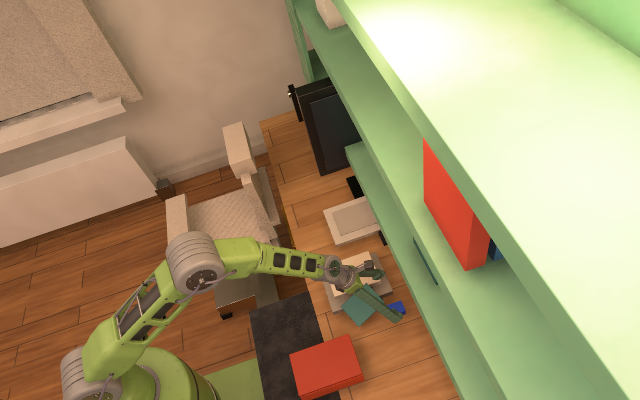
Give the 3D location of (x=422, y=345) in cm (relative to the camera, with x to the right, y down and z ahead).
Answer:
(32.6, 46.3, 138.5)

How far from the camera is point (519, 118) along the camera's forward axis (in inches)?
21.74

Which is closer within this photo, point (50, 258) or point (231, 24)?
point (231, 24)

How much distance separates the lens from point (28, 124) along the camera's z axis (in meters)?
2.473

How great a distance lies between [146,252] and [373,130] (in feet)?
7.328

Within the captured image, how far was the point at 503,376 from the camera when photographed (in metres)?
0.682

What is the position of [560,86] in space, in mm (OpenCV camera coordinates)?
(317, -150, 574)

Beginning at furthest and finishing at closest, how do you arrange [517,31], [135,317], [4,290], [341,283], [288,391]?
1. [4,290]
2. [288,391]
3. [341,283]
4. [135,317]
5. [517,31]

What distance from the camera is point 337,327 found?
4.842ft

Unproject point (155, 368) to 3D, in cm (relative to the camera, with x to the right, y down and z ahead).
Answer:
(-46.3, 47.4, 122.5)

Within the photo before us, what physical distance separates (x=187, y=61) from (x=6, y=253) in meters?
1.928

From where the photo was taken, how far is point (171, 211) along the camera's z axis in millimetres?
2100

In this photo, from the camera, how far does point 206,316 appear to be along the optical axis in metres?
2.471

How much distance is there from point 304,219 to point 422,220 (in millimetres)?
941

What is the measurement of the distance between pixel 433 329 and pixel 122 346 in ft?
2.395

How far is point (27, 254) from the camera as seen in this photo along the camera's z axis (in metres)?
3.040

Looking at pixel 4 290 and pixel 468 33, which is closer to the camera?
pixel 468 33

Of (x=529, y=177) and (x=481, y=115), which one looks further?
(x=481, y=115)

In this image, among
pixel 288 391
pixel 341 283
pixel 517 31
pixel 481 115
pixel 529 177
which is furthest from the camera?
pixel 288 391

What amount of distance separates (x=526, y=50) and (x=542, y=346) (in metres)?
0.460

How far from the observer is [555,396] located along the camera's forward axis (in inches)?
25.67

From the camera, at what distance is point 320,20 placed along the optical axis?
4.789 ft

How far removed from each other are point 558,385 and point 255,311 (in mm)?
1095
